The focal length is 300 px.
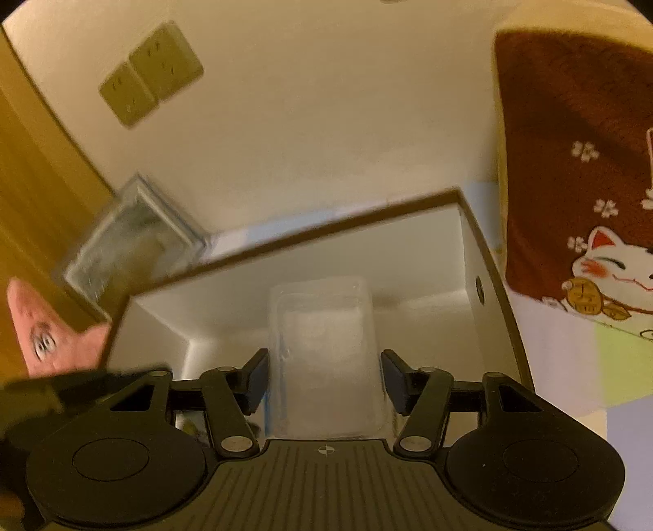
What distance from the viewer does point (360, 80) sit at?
271mm

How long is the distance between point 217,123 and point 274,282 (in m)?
0.235

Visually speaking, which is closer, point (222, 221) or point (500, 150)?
point (500, 150)

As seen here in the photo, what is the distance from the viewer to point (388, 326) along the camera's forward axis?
274 millimetres

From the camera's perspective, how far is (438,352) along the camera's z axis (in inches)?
9.49

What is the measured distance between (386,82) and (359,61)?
0.119 feet

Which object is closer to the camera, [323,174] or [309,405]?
[309,405]

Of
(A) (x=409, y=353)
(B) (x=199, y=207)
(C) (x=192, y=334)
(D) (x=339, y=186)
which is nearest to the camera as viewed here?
(A) (x=409, y=353)

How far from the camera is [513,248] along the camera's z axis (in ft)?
0.673

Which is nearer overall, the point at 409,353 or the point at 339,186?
the point at 409,353

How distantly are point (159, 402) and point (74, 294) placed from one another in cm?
44.7

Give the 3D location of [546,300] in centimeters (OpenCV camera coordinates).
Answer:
(19.1, 1.5, 21.5)

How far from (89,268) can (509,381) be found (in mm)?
512

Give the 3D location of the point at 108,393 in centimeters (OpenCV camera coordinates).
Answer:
(-15.6, 8.0, 16.8)

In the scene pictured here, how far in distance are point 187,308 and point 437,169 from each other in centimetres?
33.3

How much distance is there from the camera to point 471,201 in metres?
0.327

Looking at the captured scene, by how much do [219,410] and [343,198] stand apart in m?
0.371

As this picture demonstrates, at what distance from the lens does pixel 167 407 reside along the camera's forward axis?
0.225 feet

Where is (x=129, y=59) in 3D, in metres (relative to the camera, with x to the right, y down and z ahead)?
(-0.252, -0.287, 0.251)

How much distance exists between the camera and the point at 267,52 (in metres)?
0.255

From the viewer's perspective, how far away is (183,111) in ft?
1.056

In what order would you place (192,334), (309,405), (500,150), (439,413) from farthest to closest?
(192,334)
(500,150)
(309,405)
(439,413)

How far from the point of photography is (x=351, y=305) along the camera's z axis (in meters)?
0.148
